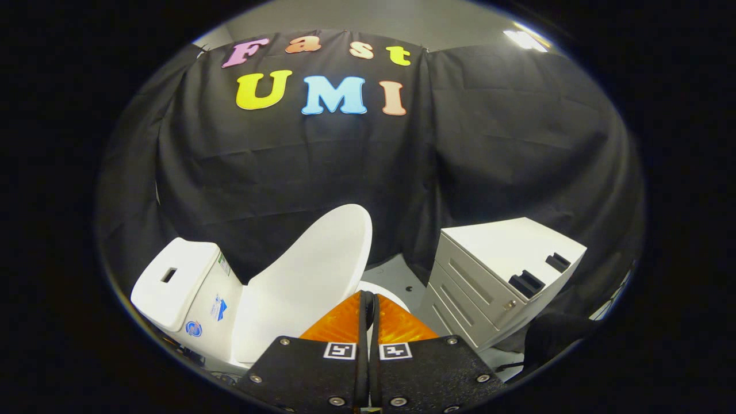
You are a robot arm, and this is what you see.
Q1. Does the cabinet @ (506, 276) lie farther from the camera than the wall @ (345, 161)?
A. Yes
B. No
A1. B

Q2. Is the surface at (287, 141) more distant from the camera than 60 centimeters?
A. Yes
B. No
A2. A

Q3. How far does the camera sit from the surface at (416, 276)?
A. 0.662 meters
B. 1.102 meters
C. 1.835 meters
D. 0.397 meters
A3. B

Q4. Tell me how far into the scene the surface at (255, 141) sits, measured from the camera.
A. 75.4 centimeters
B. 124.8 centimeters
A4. A

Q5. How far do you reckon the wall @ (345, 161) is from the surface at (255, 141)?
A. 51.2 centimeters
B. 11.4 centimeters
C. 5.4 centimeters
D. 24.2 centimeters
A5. A

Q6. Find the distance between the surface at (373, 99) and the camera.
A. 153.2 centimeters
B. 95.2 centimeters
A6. B

